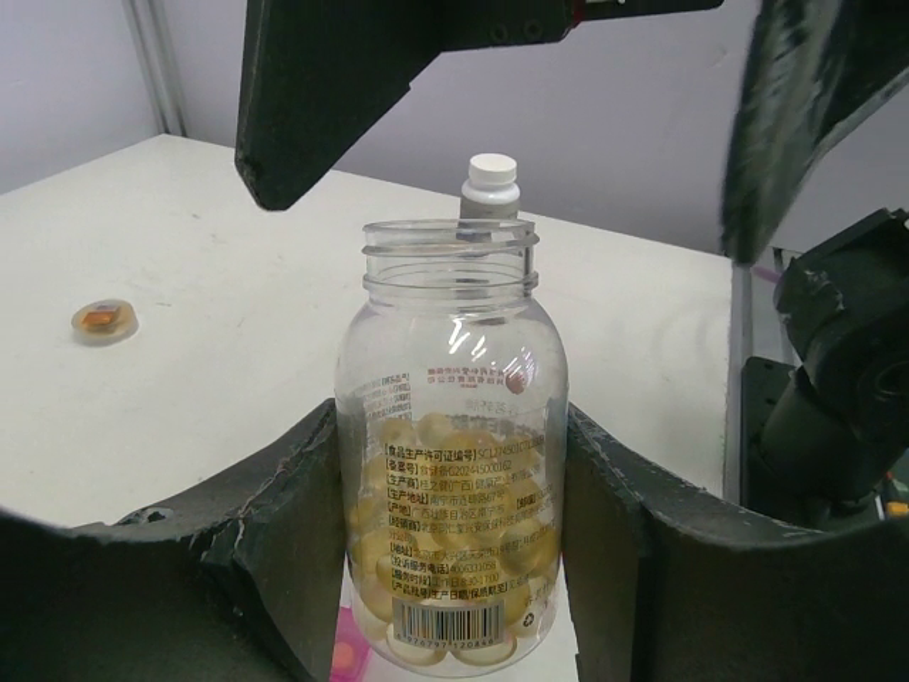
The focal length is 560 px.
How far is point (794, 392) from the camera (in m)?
0.30
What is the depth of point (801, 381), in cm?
29.0
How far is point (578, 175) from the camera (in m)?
0.59
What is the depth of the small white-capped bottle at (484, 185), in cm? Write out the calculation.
Real span: about 4.8 cm
Edge pixels: (463, 185), (519, 187)
Apparent span = sqrt((519 - 463)^2 + (187 - 185)^2) = 56 px
Distance from the camera = focal length * real span / apparent span = 560 * 4.8 / 56 = 48.0 cm
